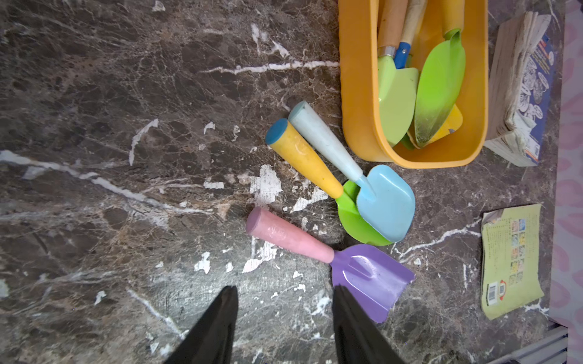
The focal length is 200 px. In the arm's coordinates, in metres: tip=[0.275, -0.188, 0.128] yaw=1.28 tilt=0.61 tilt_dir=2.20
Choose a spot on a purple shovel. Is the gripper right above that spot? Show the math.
Purple shovel: at (372, 277)
Spot straight below the gripper: (239, 236)
Error right in the image ≈ 0.147 m
Error up in the image ≈ -0.053 m
Image right, in the arm's axes = (cos(yaw), sin(yaw)) = (cos(1.28), sin(1.28)) = (0.287, 0.958)
Image up, in the arm's axes = (-sin(yaw), cos(yaw)) = (-0.958, 0.287)
Move = error right × image right + error up × image up = 0.147 × (0.287, 0.958) + (-0.053) × (-0.958, 0.287) = (0.093, 0.126) m
Goal = tip + move = (0.275, -0.188) + (0.093, 0.126) = (0.368, -0.062) m
Length of the move = √(0.093² + 0.126²) = 0.157 m
Lined up (within 0.02 m)? 0.157 ≥ 0.02, so no
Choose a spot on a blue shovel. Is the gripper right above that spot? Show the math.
Blue shovel: at (385, 202)
Spot straight below the gripper: (239, 236)
Error right in the image ≈ 0.174 m
Error up in the image ≈ 0.027 m
Image right, in the arm's axes = (cos(yaw), sin(yaw)) = (cos(1.28), sin(1.28)) = (0.287, 0.958)
Image up, in the arm's axes = (-sin(yaw), cos(yaw)) = (-0.958, 0.287)
Move = error right × image right + error up × image up = 0.174 × (0.287, 0.958) + 0.027 × (-0.958, 0.287) = (0.024, 0.174) m
Goal = tip + move = (0.275, -0.188) + (0.024, 0.174) = (0.299, -0.014) m
Length of the move = √(0.024² + 0.174²) = 0.176 m
Lined up (within 0.02 m)? 0.176 ≥ 0.02, so no
